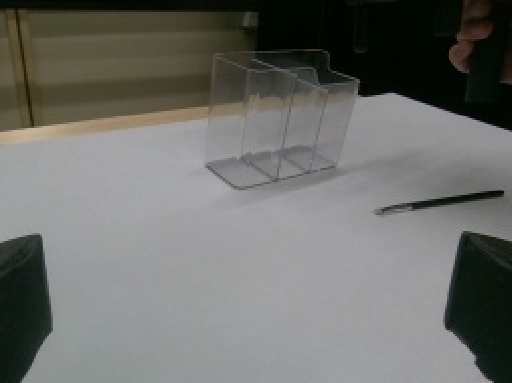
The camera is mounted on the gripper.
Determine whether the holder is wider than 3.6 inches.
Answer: yes
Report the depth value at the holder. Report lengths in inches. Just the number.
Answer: 13.5
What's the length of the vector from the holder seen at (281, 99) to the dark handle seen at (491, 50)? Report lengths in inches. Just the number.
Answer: 6.6
